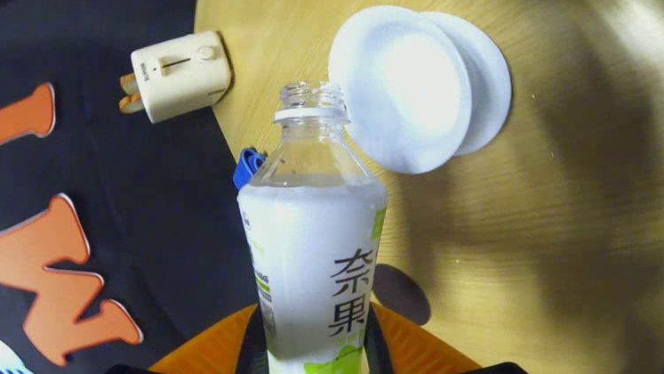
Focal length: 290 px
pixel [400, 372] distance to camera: 7.8 centimeters.
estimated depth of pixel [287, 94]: 10.4 centimeters.
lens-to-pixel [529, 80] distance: 10.8 centimeters.
